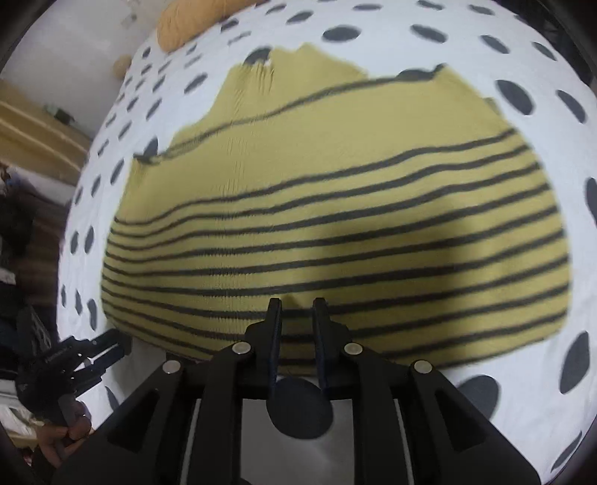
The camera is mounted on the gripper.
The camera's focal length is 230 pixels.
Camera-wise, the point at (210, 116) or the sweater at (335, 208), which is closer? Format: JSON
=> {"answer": "sweater at (335, 208)"}
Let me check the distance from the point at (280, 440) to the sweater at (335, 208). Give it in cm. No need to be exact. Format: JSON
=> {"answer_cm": 20}
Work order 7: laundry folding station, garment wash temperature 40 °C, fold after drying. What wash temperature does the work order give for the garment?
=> The work order gives a wash temperature of 40 °C.
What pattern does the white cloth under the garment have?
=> It is covered in dark grey or black oval spots.
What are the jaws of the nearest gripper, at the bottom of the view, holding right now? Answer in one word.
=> Nothing
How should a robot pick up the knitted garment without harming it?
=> Grip a fold of the fabric gently and lift slowly so the knit doesn't snag or stretch.
